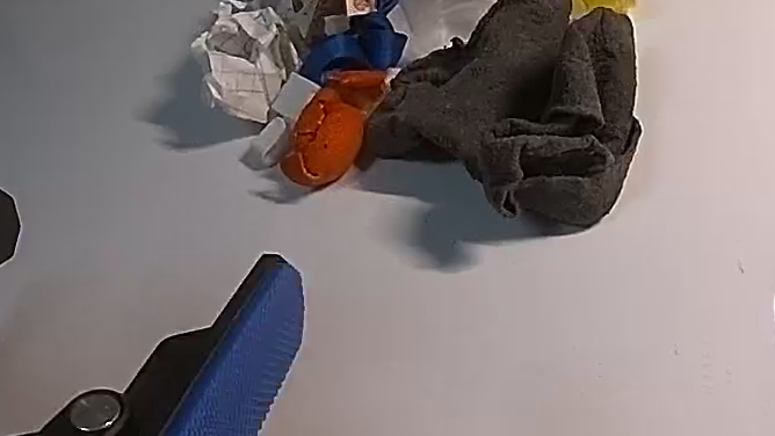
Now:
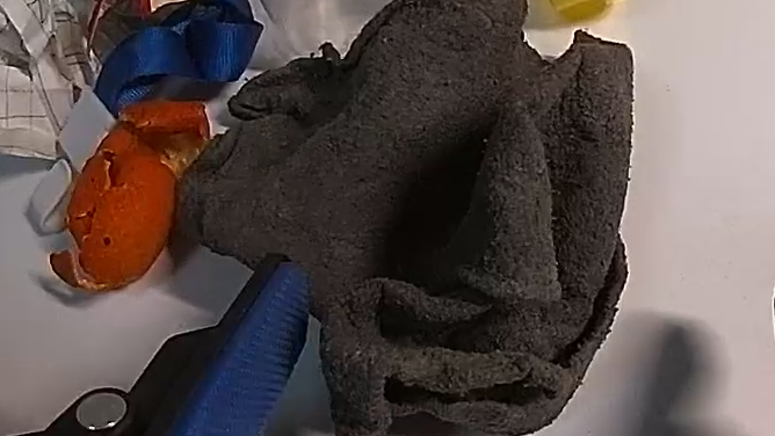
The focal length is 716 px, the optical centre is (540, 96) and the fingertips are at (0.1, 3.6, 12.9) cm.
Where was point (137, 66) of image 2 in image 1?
[332, 55]
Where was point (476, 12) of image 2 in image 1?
[545, 3]
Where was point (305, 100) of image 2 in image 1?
[445, 63]
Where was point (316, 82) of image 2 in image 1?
[448, 61]
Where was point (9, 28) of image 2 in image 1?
[240, 33]
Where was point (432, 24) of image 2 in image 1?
[521, 10]
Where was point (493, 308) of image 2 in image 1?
[571, 121]
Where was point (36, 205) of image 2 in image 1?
[255, 148]
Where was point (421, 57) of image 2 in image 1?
[517, 26]
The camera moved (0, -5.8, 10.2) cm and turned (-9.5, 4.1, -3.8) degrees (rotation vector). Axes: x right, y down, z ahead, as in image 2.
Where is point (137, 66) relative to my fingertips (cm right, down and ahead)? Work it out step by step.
Same point in image 1: (332, 55)
Lens distortion: significant, but it mostly cancels in the depth
Corrected for the turn = (332, 55) rotated by (9.5, -4.1, 3.8) degrees = (276, -85)
Shift in y = -85 − 66 = -151 px
Pixels from centre = -85 − 96 = -181 px
Depth = (focal length × move down − pixels from centre × move ahead) ÷ shift = (716 × (-5.8) − (-181) × 10.2) ÷ (-151) = (-4152.8 − (-1846.2)) ÷ (-151) = -2306.6 ÷ (-151) = 15.3 cm
Right of the camera ≈ -9.8 cm
Down from the camera ≈ -0.7 cm
From the fingertips = (right, down, depth) − fingertips = (-9.8, -0.7, 15.3) − (0.1, 3.6, 12.9) = (-9.9, -4.3, 2.4) cm
Would closing now pinch that exact spot? no
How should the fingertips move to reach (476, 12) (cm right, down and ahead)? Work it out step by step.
Same point in image 1: (545, 3)
Lens distortion: small
Corrected for the turn = (545, 3) rotated by (9.5, -4.1, 3.8) degrees = (503, -123)
Shift in y = -123 − 12 = -135 px
Pixels from centre = -123 − 96 = -219 px
Depth = (focal length × move down − pixels from centre × move ahead) ÷ shift = (716 × (-5.8) − (-219) × 10.2) ÷ (-135) = (-4152.8 − (-2233.8)) ÷ (-135) = -1919 ÷ (-135) = 14.2 cm
Right of the camera = (x − centre x) × depth ÷ focal length = (476 − 540) × 14.2 ÷ 716 = -1.3 cm
Down from the camera = (y − centre y) × depth ÷ focal length = (12 − 96) × 14.2 ÷ 716 = -1.7 cm
From the fingertips = (right, down, depth) − fingertips = (-1.3, -1.7, 14.2) − (0.1, 3.6, 12.9) = (-1.4, -5.3, 1.3) cm
Would closing now pinch that exact spot? no
